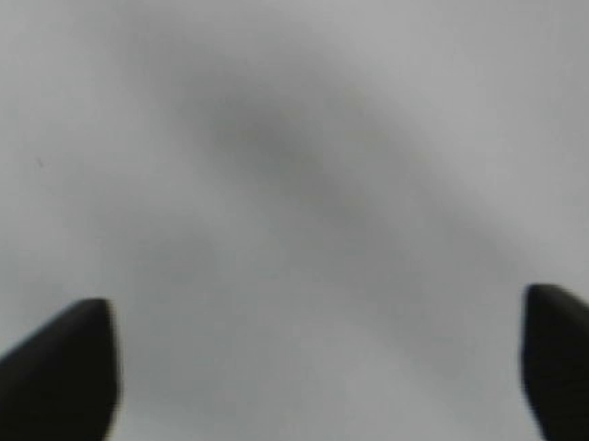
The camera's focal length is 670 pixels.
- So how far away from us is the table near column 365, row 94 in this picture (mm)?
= 223
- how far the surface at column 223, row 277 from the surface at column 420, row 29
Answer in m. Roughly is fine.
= 0.11
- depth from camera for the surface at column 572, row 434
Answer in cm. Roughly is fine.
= 10
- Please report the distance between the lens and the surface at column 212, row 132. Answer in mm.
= 219
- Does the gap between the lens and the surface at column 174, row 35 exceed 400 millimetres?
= No
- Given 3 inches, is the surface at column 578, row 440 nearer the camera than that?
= No
